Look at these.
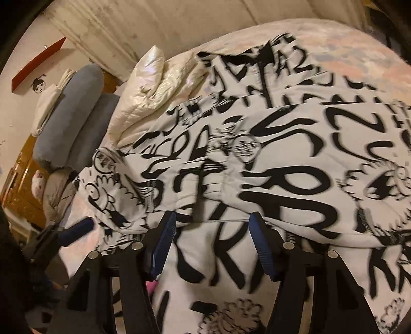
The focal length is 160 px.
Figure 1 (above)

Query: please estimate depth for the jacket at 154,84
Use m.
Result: 0.384
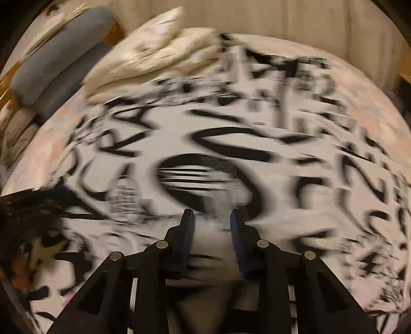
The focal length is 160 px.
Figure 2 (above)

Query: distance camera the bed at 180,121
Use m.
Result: 0.227
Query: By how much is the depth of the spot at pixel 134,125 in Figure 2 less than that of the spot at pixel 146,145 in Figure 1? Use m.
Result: 0.141
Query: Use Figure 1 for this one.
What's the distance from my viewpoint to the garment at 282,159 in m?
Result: 0.197
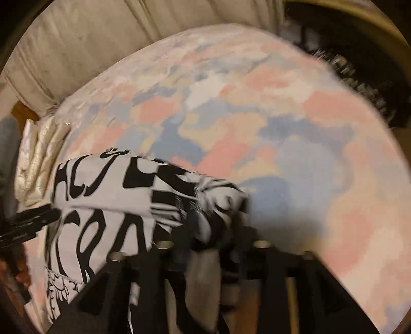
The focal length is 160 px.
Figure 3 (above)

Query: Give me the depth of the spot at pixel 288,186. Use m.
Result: 0.186
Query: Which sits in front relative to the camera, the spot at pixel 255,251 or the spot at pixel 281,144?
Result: spot at pixel 255,251
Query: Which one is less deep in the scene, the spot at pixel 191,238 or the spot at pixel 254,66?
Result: spot at pixel 191,238
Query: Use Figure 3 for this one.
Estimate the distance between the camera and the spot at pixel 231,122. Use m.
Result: 0.262
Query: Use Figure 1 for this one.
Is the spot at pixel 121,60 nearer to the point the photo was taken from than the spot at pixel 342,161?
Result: No
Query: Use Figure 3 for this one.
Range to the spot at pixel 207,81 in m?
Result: 0.350
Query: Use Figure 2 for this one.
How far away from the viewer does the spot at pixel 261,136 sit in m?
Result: 0.204
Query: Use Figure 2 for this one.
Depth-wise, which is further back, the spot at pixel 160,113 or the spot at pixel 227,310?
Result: spot at pixel 160,113
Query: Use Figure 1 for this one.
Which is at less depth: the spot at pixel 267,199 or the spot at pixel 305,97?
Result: spot at pixel 267,199
